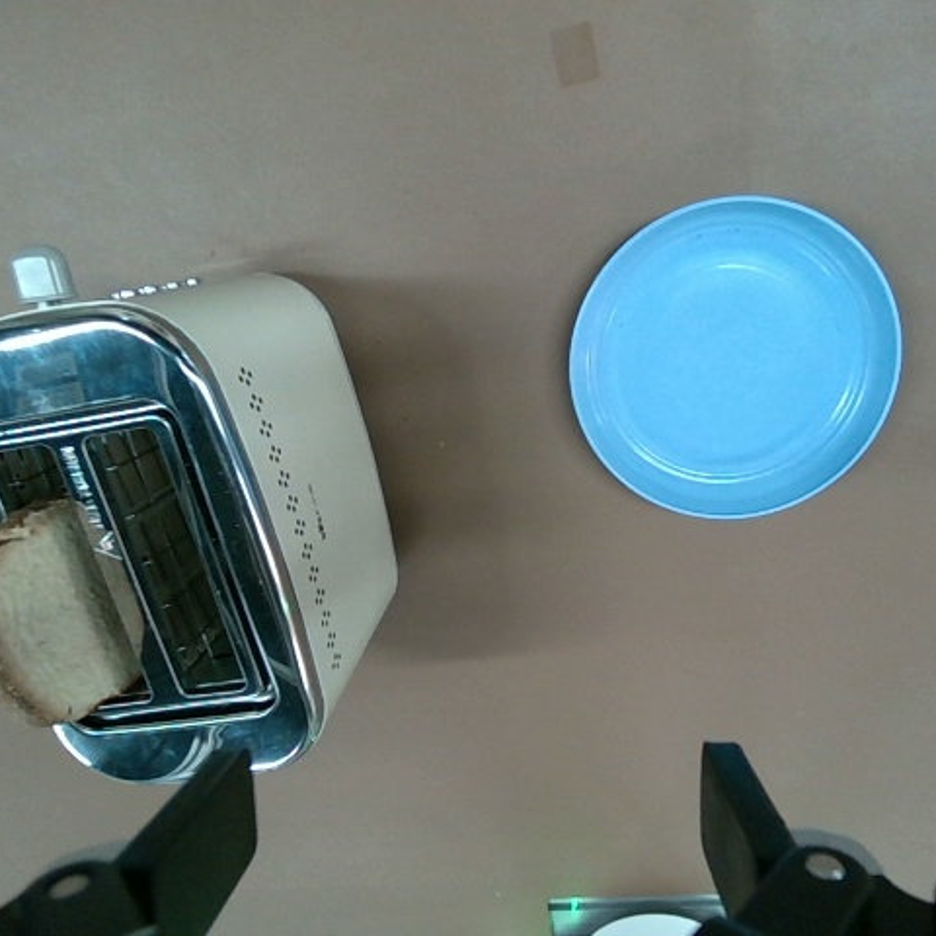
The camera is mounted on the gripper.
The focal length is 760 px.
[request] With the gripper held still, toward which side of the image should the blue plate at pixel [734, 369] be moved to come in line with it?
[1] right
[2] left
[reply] 2
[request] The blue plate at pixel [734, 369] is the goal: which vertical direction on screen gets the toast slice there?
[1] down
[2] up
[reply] 2
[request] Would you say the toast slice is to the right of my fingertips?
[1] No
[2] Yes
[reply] 1
